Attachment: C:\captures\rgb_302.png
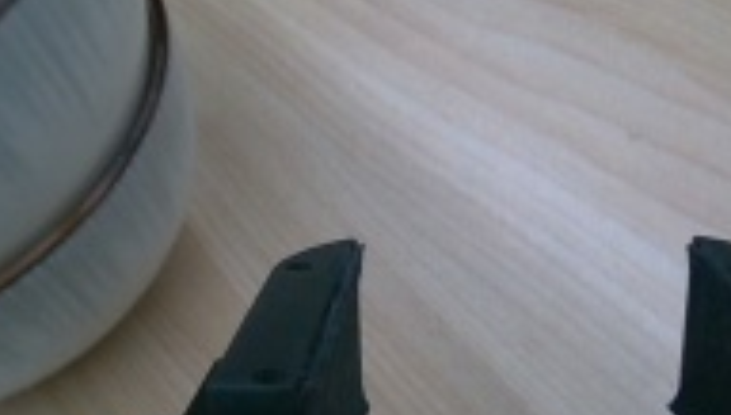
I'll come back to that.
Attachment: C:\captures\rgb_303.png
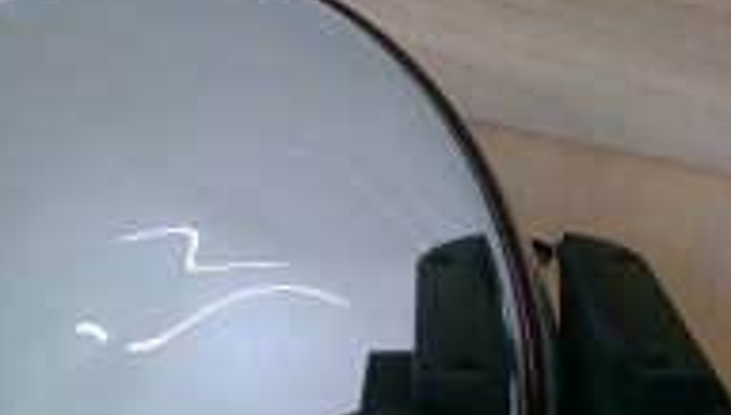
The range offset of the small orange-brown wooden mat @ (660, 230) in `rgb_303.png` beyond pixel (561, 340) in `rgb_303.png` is 6 centimetres.
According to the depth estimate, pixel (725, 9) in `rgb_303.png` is 17 centimetres from the camera.
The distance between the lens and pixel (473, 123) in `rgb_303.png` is 17 centimetres.
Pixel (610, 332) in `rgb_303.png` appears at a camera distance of 8 centimetres.
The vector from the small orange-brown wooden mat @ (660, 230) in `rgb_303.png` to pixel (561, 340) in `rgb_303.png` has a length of 7 centimetres.
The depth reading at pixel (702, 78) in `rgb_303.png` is 17 centimetres.
